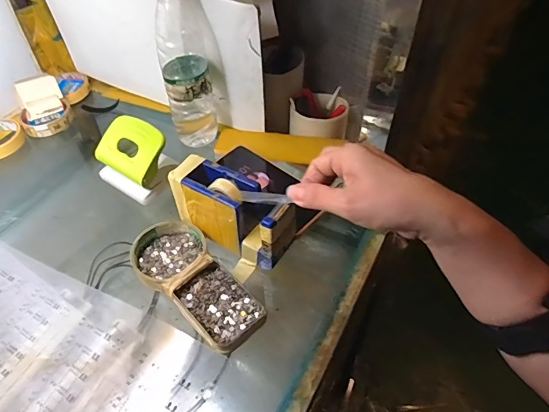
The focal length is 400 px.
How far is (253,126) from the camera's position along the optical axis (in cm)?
60.5

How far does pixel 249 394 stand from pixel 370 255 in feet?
0.80

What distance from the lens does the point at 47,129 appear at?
2.029 ft

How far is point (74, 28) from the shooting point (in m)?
0.66

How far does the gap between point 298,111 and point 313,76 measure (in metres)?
0.09

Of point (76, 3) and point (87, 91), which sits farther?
point (87, 91)

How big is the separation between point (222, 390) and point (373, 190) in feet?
1.17

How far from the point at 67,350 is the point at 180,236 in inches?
6.76

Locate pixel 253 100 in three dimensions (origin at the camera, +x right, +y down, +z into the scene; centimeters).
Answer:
(-3.1, -14.8, 56.4)

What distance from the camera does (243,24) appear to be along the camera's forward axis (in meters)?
0.48

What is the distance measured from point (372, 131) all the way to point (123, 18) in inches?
16.25

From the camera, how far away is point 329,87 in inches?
24.85

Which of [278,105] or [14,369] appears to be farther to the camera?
[278,105]

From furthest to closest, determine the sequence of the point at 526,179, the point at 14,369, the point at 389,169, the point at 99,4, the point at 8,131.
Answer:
the point at 526,179 > the point at 8,131 > the point at 99,4 > the point at 14,369 > the point at 389,169

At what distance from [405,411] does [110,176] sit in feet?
3.31

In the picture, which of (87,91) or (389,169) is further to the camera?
(87,91)

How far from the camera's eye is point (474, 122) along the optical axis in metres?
1.21

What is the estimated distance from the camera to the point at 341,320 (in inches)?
15.97

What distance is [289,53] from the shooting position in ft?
2.09

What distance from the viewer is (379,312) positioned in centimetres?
117.5

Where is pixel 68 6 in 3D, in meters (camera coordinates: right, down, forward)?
(-0.338, -0.327, 0.625)

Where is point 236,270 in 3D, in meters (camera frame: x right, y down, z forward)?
(-0.043, 0.071, 0.440)

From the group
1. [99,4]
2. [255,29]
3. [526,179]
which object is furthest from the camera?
[526,179]
